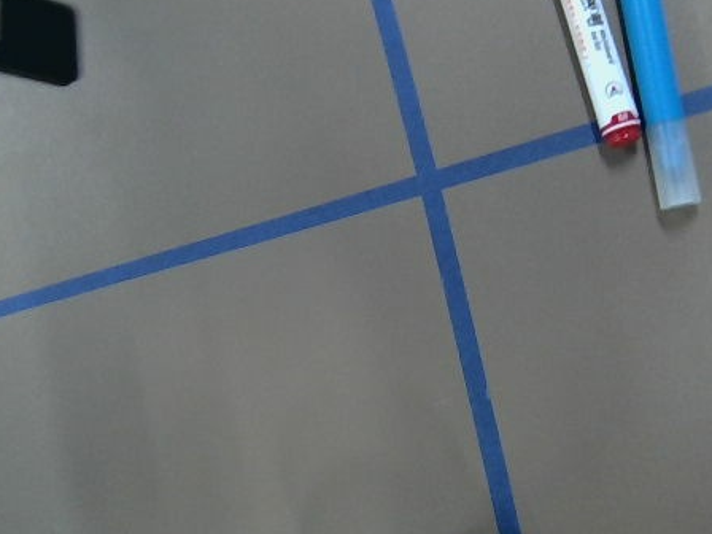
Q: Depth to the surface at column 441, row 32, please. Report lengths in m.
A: That's 0.351 m.
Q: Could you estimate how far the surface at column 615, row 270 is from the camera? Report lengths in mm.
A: Maybe 319 mm.
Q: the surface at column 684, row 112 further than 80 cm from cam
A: nope
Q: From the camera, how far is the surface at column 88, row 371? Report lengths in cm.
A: Somewhere near 41.1 cm.
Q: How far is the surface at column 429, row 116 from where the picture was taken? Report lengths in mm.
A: I'd say 350 mm.
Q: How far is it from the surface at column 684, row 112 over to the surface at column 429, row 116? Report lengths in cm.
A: Just about 10.9 cm.
